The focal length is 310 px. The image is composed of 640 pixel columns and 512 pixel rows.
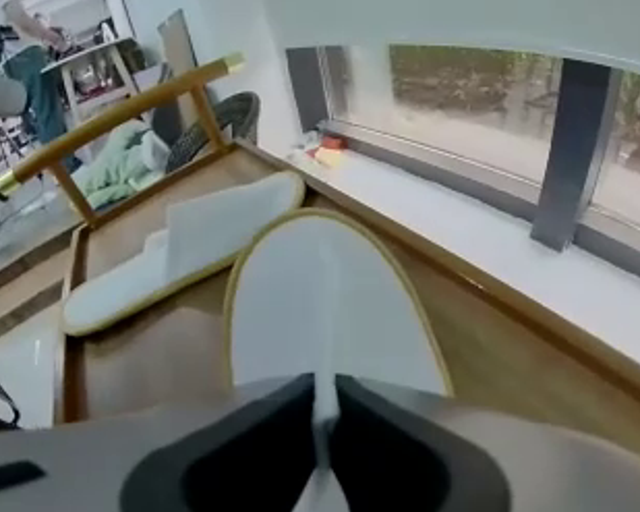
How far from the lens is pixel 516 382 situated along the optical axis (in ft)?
0.482

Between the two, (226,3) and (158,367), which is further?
(226,3)

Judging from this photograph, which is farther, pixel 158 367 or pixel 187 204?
pixel 187 204

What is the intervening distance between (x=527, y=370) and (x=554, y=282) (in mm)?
460

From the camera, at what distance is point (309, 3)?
640mm

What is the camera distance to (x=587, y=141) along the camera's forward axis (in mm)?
375

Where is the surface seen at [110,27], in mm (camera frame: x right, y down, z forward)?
(-3416, -3581, 3720)

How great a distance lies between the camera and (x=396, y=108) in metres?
0.967

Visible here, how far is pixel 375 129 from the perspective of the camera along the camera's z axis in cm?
101.4

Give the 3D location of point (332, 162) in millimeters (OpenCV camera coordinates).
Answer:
(40, -299, 971)

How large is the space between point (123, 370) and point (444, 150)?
85.3 centimetres

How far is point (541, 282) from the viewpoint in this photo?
49.8 cm

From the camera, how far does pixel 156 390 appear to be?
19.9cm

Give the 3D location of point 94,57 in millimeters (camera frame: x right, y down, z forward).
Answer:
(-1403, -1187, 1453)

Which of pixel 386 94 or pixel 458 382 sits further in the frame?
pixel 386 94

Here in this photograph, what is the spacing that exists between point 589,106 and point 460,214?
0.358m

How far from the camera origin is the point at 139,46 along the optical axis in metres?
2.322

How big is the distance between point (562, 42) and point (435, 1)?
0.721 feet

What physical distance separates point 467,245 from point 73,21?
20.491ft

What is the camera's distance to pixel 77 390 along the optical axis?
0.683ft

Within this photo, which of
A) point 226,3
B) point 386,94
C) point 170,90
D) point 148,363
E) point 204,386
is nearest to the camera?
point 204,386

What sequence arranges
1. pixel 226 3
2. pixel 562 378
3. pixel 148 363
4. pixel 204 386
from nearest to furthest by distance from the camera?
pixel 562 378
pixel 204 386
pixel 148 363
pixel 226 3

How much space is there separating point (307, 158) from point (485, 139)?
56.4cm
